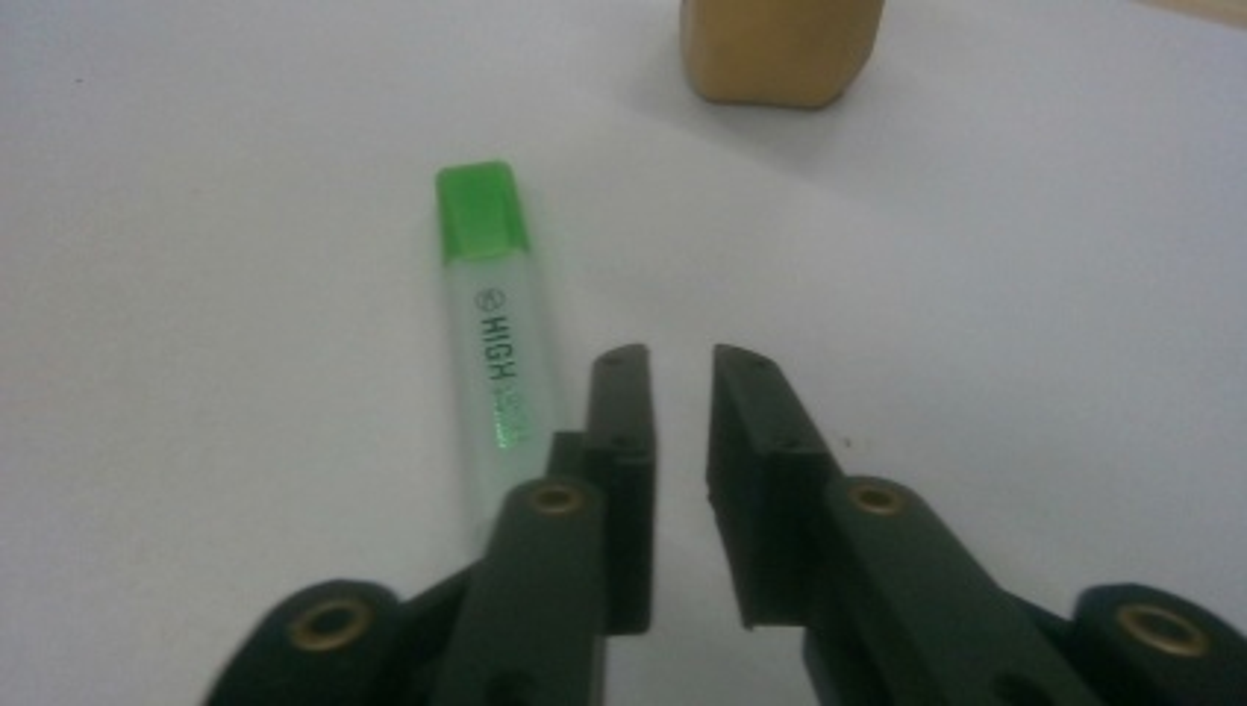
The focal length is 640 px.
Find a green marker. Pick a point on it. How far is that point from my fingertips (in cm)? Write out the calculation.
Where the fingertips would meet: pixel (673, 390), depth ≈ 11.2 cm
Green marker: pixel (507, 389), depth ≈ 15.0 cm
Forward = object depth - fingertip depth = 15.0 - 11.2 = 3.8 cm
Right of the fingertips ≈ -3.6 cm
Down from the fingertips ≈ 0.2 cm
Distance = √(forward² + right² + down²) = √(3.8² + (-3.6)² + 0.2²) = 5.2 cm
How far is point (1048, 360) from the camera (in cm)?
17.2
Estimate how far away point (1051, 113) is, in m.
0.236
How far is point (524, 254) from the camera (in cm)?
17.6
